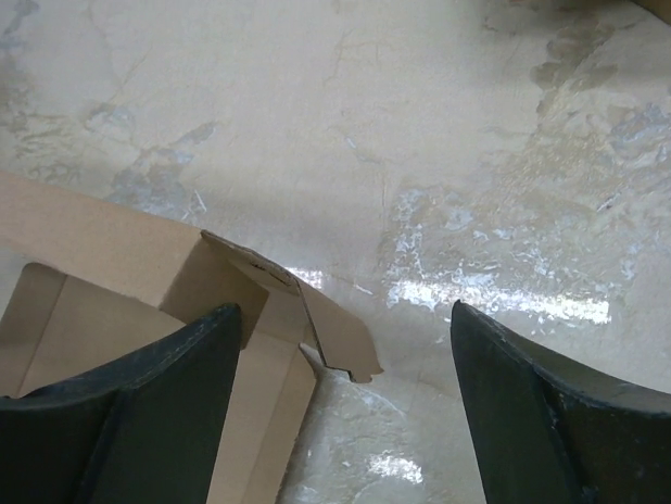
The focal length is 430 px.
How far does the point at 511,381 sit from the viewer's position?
3.59 inches

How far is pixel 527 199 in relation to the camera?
9.78 inches

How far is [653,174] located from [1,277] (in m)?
0.456

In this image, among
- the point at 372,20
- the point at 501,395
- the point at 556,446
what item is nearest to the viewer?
the point at 556,446

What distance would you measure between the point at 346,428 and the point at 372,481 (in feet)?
0.104

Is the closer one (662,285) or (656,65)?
(662,285)

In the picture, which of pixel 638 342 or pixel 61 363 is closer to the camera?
pixel 638 342

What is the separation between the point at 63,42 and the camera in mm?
378

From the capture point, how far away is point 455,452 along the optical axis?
22.8 cm

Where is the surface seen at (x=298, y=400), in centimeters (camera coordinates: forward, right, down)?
(25.5, -2.2, 8.9)

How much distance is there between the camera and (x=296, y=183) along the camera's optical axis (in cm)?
28.9

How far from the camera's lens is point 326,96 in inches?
11.76

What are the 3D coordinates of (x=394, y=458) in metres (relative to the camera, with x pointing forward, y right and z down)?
(0.235, 0.033, 0.116)

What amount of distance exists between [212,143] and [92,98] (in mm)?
126

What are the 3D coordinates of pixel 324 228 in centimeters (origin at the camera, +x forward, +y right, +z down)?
(27.7, -0.7, -1.5)

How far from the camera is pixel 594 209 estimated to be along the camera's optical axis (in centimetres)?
23.8

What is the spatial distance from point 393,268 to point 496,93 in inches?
5.08

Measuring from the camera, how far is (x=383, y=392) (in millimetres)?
245

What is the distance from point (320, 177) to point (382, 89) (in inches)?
2.88

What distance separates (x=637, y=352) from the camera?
216 mm

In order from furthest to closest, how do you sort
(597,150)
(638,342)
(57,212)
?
1. (597,150)
2. (638,342)
3. (57,212)

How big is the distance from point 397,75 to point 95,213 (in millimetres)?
214

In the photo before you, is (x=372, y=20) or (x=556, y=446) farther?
(x=372, y=20)
